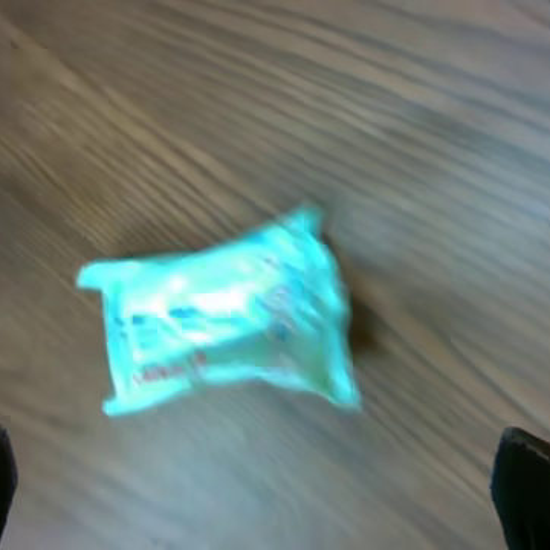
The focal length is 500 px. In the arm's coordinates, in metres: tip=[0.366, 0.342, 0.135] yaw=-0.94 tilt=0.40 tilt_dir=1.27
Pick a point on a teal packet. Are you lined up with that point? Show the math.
Teal packet: pixel (226, 313)
Spot straight below the gripper: (325, 319)
Gap right in the image ≈ -0.045 m
Gap up in the image ≈ 0.002 m
Image right, in the arm's axes = (cos(yaw), sin(yaw)) = (cos(-0.94), sin(-0.94)) = (0.590, -0.808)
Image up, in the arm's axes = (-sin(yaw), cos(yaw)) = (0.808, 0.590)
Move = gap right · image right + gap up · image up = -0.045 · (0.590, -0.808) + 0.002 · (0.808, 0.590) = (-0.025, 0.038) m
New position = tip + move = (0.366, 0.342) + (-0.025, 0.038) = (0.341, 0.380) m
Distance to move = √((-0.025)² + 0.038²) = 0.045 m
Lined up (within 0.02 m)? 0.045 ≥ 0.02, so no
